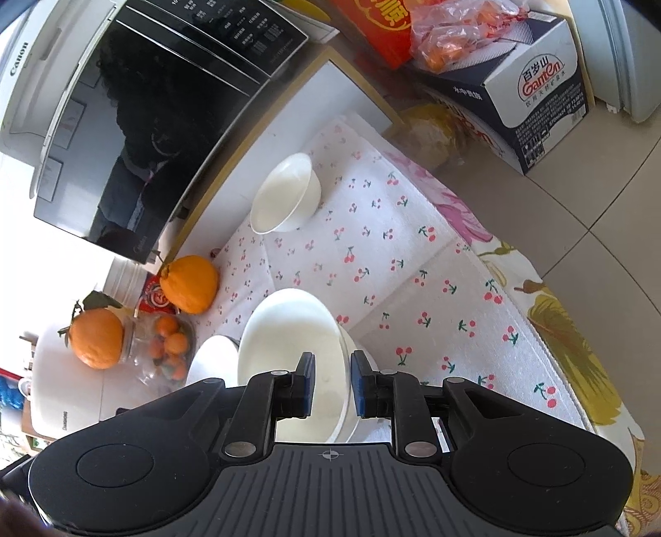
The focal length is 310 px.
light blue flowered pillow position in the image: not in view
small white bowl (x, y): (285, 194)
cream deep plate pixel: (289, 331)
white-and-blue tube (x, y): not found
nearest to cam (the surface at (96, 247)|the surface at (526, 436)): the surface at (526, 436)
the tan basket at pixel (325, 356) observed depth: tan basket not found
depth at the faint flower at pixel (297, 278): 13.9 in
